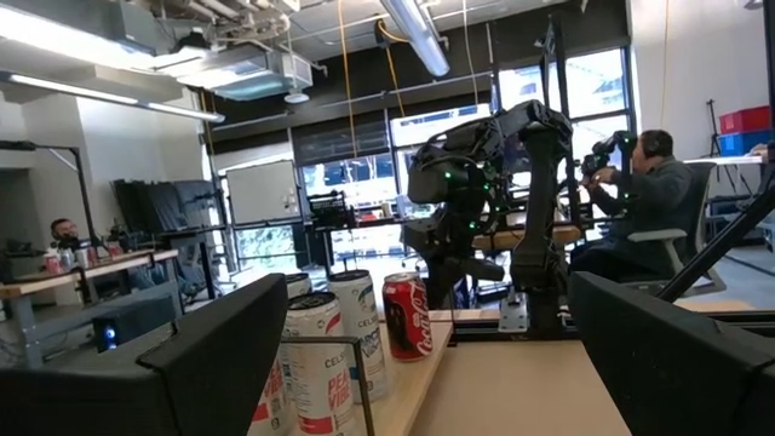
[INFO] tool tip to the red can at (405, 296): 17.5 inches
